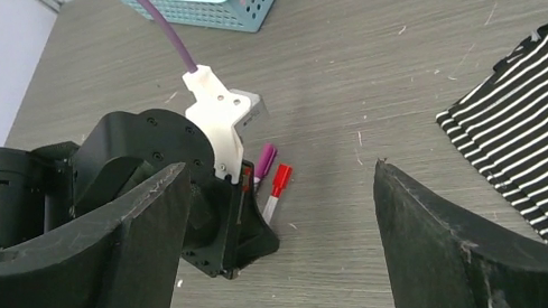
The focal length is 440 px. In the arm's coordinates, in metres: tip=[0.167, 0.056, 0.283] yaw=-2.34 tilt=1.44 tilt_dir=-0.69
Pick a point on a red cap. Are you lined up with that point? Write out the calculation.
Red cap: at (284, 173)
Spot straight below the gripper: (443, 293)
Gap right in the picture ≈ -0.144 m
Gap up in the picture ≈ 0.132 m
Picture right, in the arm's axes = (cos(yaw), sin(yaw)) = (cos(-2.34), sin(-2.34)) = (-0.696, -0.718)
Picture up, in the arm's axes = (-sin(yaw), cos(yaw)) = (0.718, -0.696)
Move = gap right × picture right + gap up × picture up = -0.144 × (-0.696, -0.718) + 0.132 × (0.718, -0.696) = (0.195, 0.012) m
Goal = tip + move = (0.167, 0.056) + (0.195, 0.012) = (0.362, 0.068) m
Distance to move = √(0.195² + 0.012²) = 0.195 m
Lined up (within 0.02 m)? 0.195 ≥ 0.02, so no
